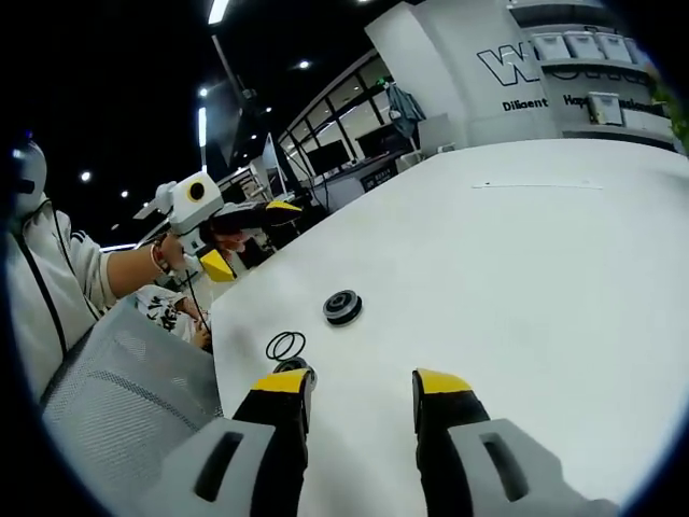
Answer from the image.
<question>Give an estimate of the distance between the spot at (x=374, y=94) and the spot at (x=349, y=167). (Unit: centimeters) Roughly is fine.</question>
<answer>They're about 168 centimeters apart.</answer>
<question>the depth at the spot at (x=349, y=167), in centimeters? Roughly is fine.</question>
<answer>The depth is 261 centimeters.</answer>
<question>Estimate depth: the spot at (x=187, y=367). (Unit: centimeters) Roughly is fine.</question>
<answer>24 centimeters or so.</answer>
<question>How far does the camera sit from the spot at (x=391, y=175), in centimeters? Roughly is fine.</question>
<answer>Around 228 centimeters.</answer>
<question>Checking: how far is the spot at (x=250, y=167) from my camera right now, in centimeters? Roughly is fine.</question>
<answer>About 480 centimeters from the camera.</answer>
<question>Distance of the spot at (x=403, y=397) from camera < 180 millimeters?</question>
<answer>yes</answer>
